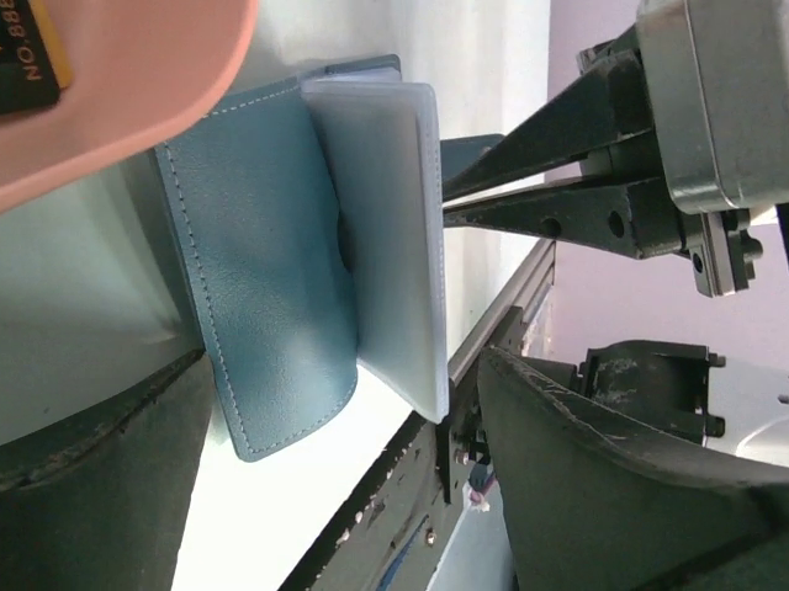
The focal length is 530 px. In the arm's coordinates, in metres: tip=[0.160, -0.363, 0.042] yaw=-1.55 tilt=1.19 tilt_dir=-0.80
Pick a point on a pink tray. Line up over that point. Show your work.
Pink tray: at (155, 49)
Where the gripper would land: (278, 349)
Gap right in the image ≈ -0.050 m
Gap up in the image ≈ 0.073 m
Image right, in the arm's axes = (cos(yaw), sin(yaw)) = (cos(-1.55), sin(-1.55)) = (0.021, -1.000)
Image up, in the arm's axes = (-sin(yaw), cos(yaw)) = (1.000, 0.021)
Move = gap right * image right + gap up * image up = -0.050 * (0.021, -1.000) + 0.073 * (1.000, 0.021) = (0.072, 0.052) m
Target = tip + move = (0.160, -0.363) + (0.072, 0.052) = (0.232, -0.311) m
Distance to move = sqrt(0.072^2 + 0.052^2) = 0.089 m
Lined up before moving (within 0.02 m)? 0.089 >= 0.02, so no
